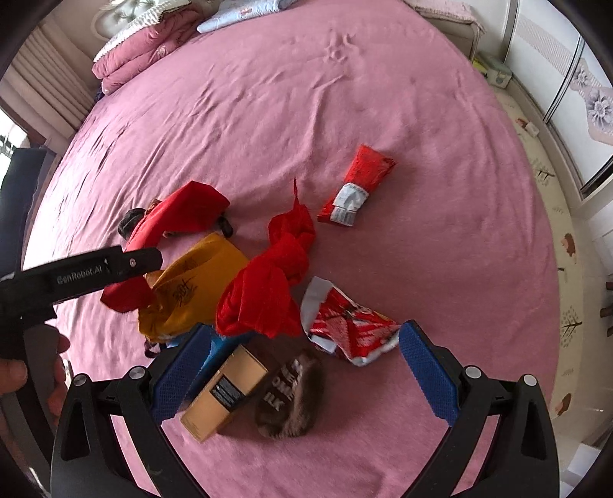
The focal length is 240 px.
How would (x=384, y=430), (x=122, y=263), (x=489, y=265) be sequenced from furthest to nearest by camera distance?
1. (x=489, y=265)
2. (x=384, y=430)
3. (x=122, y=263)

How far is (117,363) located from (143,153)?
41.3 centimetres

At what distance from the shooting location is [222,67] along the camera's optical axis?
430 mm

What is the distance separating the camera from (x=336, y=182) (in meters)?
0.257

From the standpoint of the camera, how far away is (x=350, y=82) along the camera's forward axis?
1.014 feet

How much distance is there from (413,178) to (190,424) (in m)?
0.363

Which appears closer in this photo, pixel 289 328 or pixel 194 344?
pixel 194 344

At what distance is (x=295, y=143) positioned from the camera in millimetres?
285

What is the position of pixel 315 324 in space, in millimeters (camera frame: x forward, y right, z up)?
(195, 9, -57)

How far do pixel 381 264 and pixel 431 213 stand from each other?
0.083 m

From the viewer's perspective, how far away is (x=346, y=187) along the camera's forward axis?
0.740ft

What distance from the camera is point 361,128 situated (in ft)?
0.892

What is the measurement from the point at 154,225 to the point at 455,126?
15.32 inches

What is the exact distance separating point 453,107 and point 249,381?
45.4 cm

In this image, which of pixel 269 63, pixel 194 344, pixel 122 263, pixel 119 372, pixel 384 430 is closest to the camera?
pixel 194 344

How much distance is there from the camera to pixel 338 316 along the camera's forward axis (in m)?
0.195

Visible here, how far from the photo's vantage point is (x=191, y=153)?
33.1 cm

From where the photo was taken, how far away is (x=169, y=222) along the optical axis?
18.8cm

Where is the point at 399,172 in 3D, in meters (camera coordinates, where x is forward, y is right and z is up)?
(0.244, 0.108, 0.099)

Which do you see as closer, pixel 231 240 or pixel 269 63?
pixel 231 240

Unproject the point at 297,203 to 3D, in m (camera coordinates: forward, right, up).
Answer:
(0.252, -0.009, 0.059)

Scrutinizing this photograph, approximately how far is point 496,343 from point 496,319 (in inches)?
1.05
